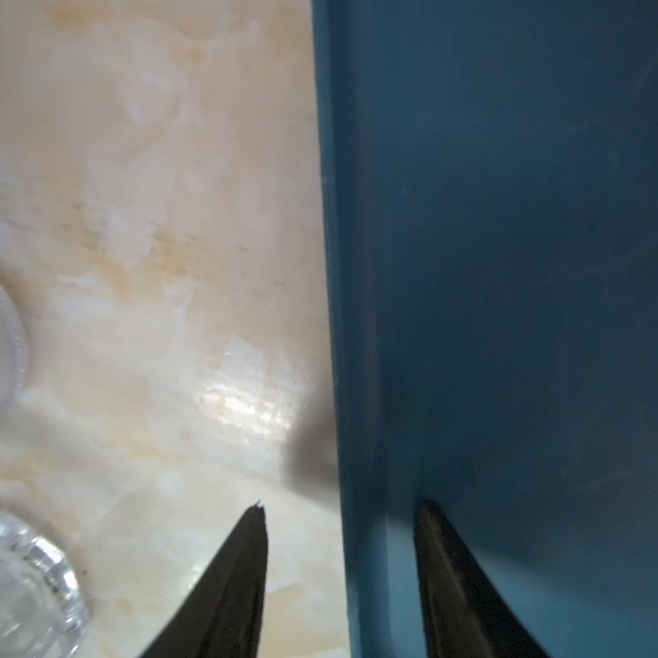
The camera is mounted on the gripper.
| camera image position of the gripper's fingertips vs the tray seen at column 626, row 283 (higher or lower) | lower |
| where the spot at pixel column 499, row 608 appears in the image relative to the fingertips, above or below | below |
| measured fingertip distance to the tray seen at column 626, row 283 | 0.08 meters |
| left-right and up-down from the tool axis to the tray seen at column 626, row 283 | right 0.06 meters and up 0.06 meters |
